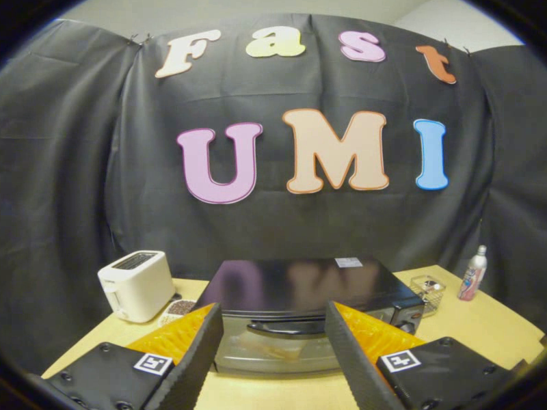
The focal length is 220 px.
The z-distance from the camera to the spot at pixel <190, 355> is 2.8 in.
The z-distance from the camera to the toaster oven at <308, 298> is 11.5 in.
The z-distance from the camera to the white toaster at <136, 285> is 17.0 in.
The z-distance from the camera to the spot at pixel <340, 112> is 27.8 in.
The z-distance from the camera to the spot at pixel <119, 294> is 16.0 in.
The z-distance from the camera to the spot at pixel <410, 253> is 28.7 in.
